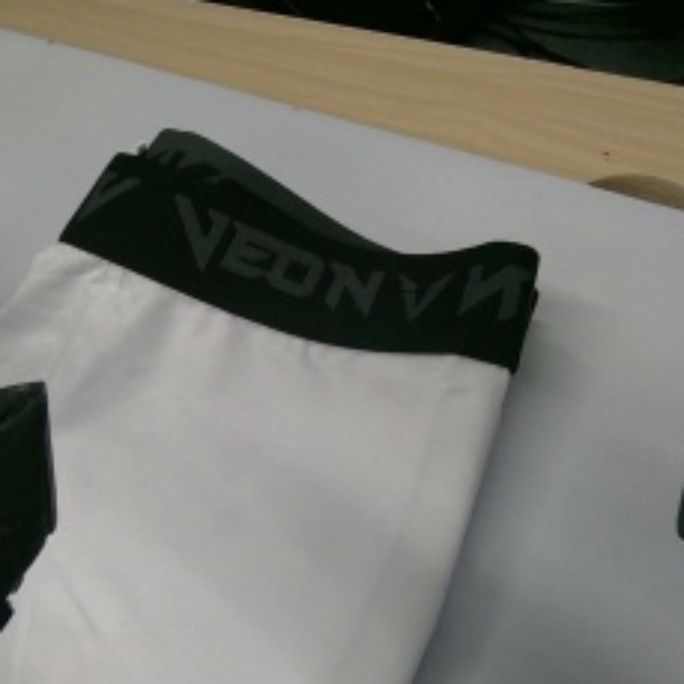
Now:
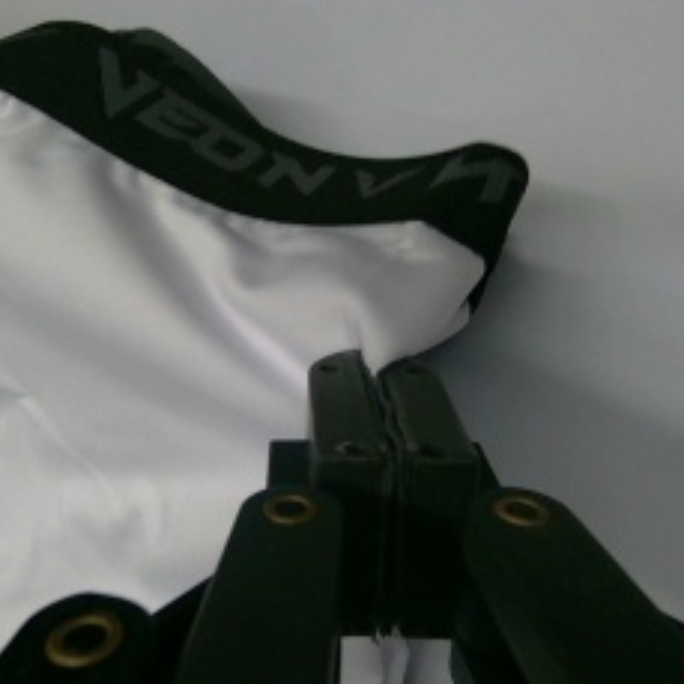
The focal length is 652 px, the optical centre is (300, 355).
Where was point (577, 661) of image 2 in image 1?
on the gripper
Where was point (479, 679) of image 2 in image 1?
on the gripper
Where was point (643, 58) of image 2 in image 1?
[602, 283]
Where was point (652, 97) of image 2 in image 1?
[608, 319]
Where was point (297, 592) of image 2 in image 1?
on the gripper
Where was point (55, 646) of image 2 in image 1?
on the gripper
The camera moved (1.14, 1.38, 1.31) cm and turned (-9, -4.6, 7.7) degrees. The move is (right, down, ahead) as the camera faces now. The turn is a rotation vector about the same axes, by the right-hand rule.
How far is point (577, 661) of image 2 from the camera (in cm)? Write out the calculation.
Match in image 1: it moves with the camera, so can't triangulate
Estimated depth ≈ 5.1 cm
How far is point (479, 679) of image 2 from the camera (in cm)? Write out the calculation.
Match in image 1: it moves with the camera, so can't triangulate
Estimated depth ≈ 6.6 cm
